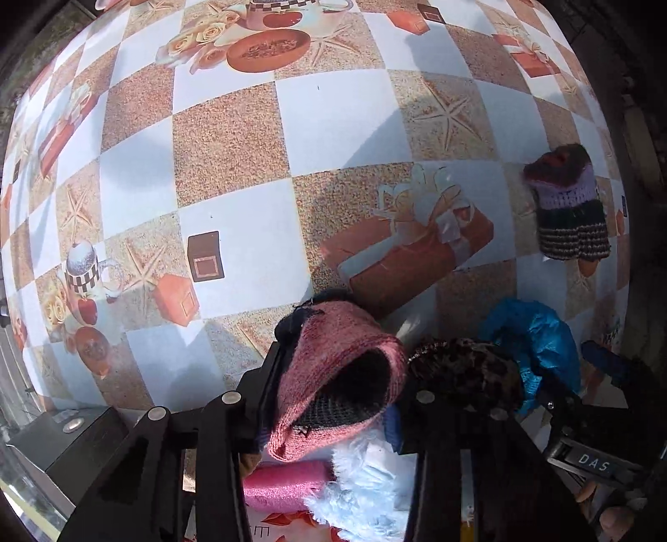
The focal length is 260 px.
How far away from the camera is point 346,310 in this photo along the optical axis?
0.350 ft

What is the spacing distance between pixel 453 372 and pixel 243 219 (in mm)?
128

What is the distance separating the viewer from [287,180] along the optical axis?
0.120 meters

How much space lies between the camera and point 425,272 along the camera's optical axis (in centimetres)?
13.2

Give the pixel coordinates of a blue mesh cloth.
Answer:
[538, 342]

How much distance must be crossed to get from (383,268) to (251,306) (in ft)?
0.236

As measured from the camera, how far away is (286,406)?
3.04 inches

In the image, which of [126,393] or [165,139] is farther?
[126,393]

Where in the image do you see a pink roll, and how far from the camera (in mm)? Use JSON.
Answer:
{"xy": [288, 484], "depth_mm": 130}

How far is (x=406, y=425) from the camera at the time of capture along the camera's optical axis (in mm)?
71

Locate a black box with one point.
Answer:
(75,438)

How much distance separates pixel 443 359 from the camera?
0.371ft

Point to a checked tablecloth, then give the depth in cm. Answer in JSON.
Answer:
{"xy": [325, 117], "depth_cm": 11.5}

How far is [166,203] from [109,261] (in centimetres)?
5.9

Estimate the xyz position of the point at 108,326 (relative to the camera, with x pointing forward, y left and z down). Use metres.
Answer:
(0.128, 0.152, 0.029)

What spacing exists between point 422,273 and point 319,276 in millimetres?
56

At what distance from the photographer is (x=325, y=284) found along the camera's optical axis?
0.429 feet

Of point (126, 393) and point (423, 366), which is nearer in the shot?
point (423, 366)

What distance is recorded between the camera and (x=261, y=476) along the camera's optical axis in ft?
0.449

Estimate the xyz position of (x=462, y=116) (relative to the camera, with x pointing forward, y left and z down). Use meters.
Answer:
(0.116, -0.084, -0.103)

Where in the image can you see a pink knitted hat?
(334, 375)
